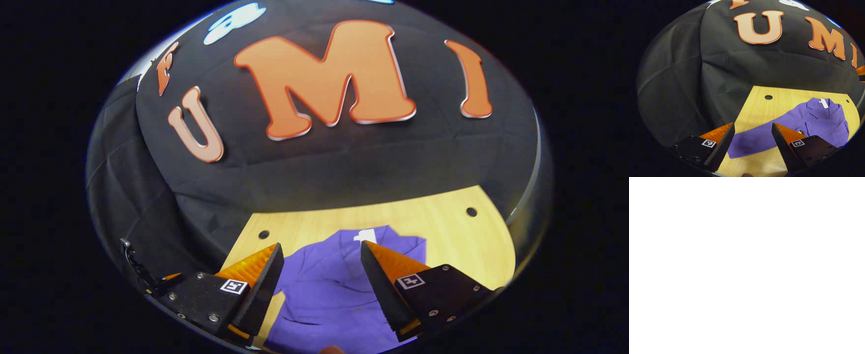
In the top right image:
Q1. How far is point (790, 134) from the table seen at (762, 110)? Reply in plain English.
A1. The real-world distance between point (790, 134) and the table seen at (762, 110) is approximately 33.7 cm.

Q2. How far off is the outstretched sleeve seen at (754, 140) from whoever took this picture? Reply in plain English.
A2. Looking through the camera, the outstretched sleeve seen at (754, 140) is about 25.5 cm away.

Q3. hey which is further back, point (754, 98) or the table seen at (762, 110)
Reply in plain English.
A3. Of the two, point (754, 98) and the table seen at (762, 110), the farther is point (754, 98).

